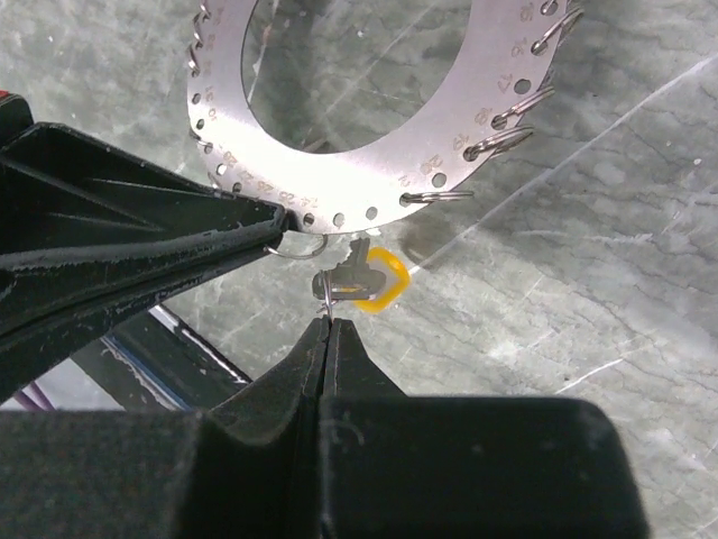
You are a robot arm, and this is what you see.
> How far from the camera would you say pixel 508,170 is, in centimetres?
18.6
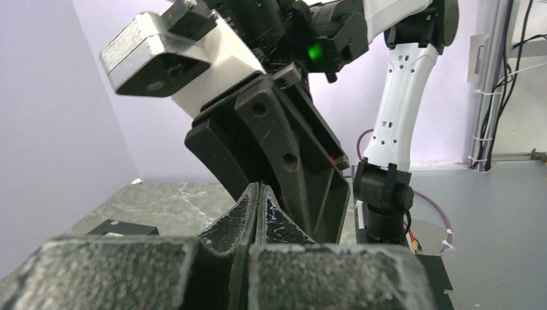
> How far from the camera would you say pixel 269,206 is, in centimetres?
10.9
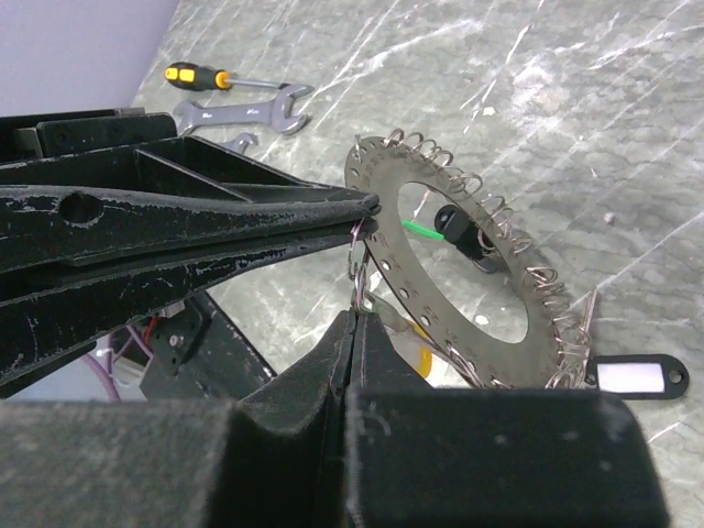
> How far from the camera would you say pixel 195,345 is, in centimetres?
46.1
